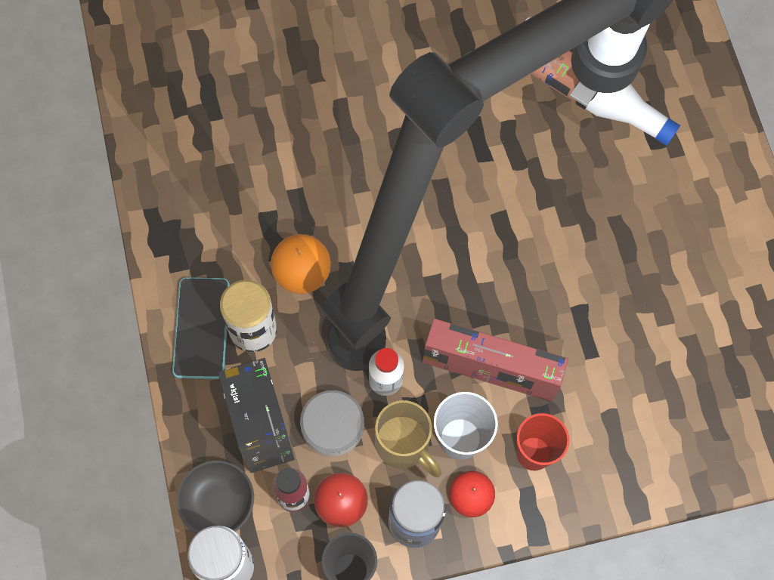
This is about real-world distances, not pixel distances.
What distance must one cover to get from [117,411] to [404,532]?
1163 mm

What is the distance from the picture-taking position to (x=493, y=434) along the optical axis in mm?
1564

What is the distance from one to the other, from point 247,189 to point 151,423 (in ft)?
2.916

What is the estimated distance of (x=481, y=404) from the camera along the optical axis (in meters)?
1.593

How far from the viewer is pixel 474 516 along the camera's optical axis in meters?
1.596

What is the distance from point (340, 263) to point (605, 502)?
0.491m

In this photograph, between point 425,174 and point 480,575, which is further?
point 480,575

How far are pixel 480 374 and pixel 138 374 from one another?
1.088m

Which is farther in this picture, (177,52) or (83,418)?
(83,418)

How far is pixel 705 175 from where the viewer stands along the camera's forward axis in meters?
1.791

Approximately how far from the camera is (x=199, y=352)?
1.684 m

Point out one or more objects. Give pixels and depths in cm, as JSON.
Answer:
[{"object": "box", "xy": [255, 415], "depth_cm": 149.0}]

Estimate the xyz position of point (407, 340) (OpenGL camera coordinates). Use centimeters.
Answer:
(2.9, -7.1, -170.2)

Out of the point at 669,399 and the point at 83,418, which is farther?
the point at 83,418

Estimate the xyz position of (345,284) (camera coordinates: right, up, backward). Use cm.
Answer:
(-5.2, 0.7, -155.5)

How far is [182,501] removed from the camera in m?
1.607

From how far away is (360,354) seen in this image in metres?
1.658

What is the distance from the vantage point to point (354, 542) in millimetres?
1536
